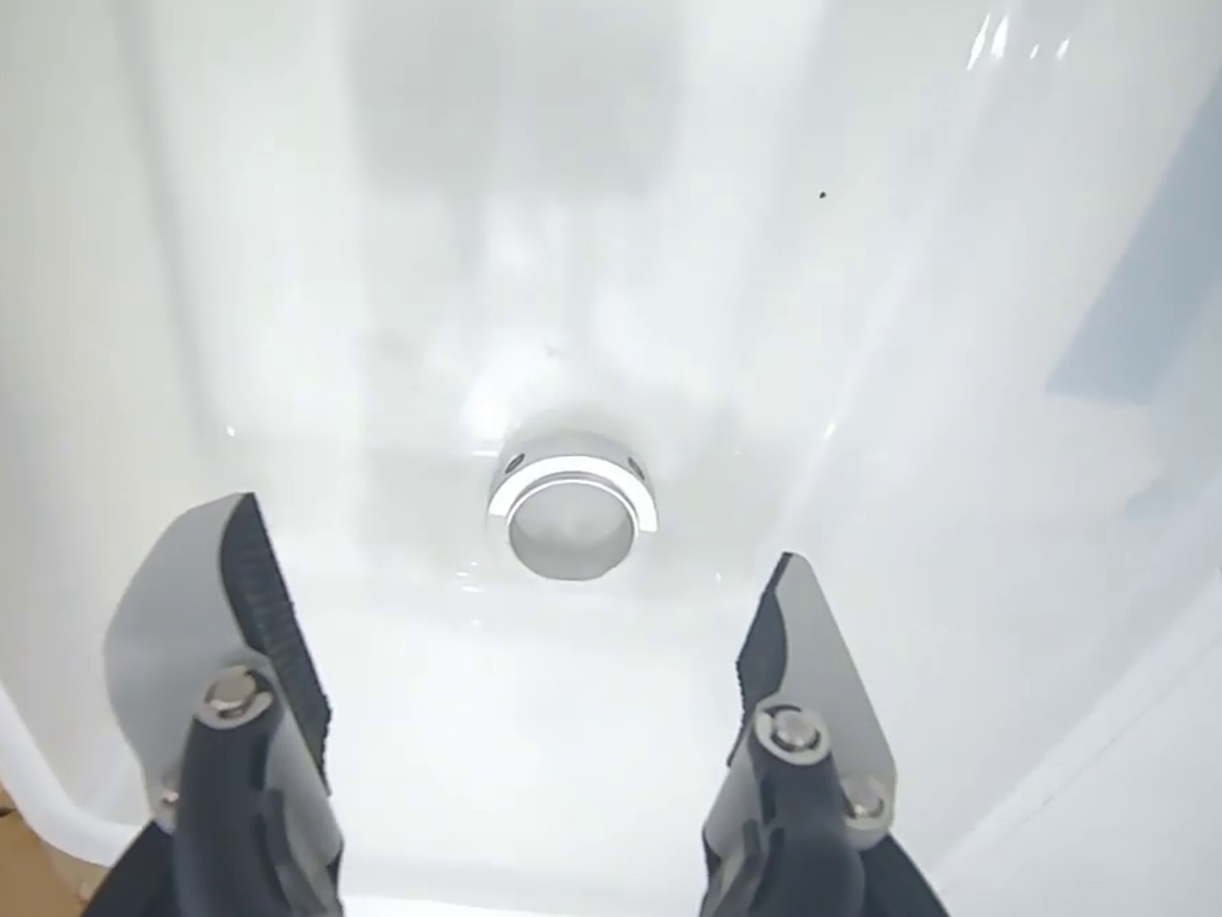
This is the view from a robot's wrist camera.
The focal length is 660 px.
Measure the width of the round metal flange at (570, 507) from the image. (in cm) -> 4.5
please estimate depth for the round metal flange at (570, 507)
(in cm) -> 19.1
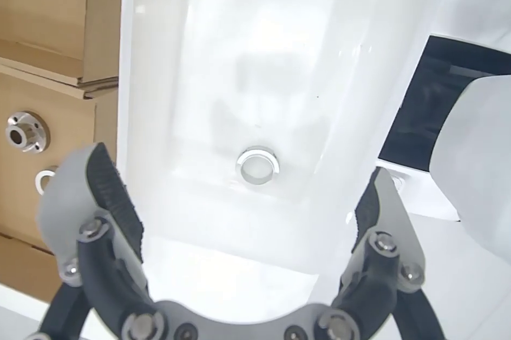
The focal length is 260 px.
please estimate depth for the round metal flange at (26, 132)
(in cm) -> 30.5
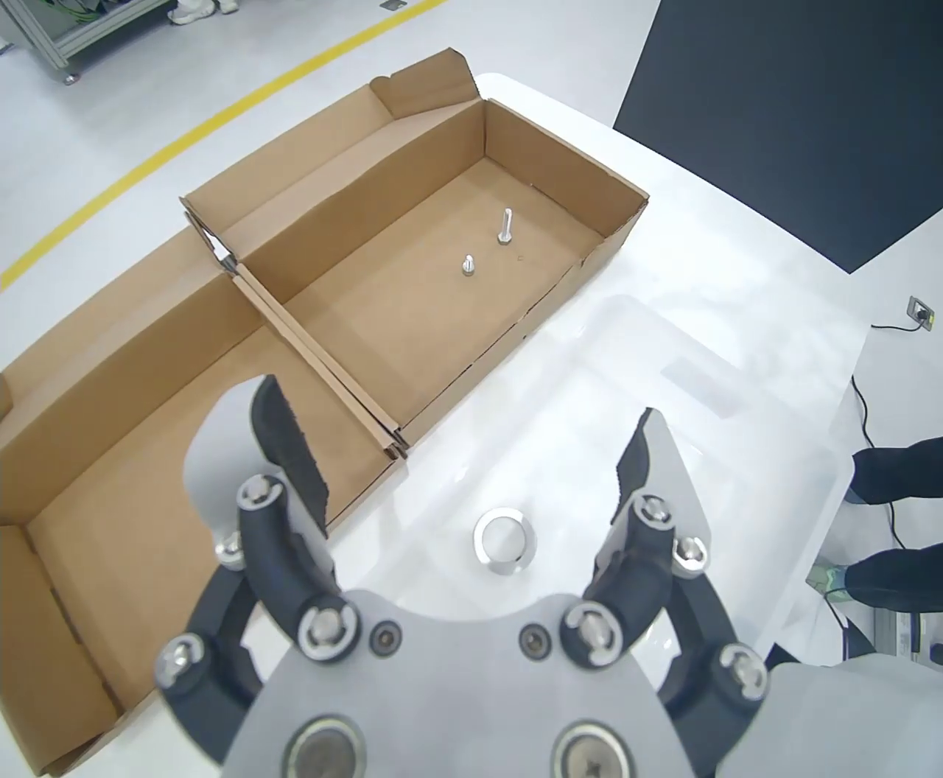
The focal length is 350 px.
please estimate depth for the round silver flange at (502, 538)
(in cm) -> 28.6
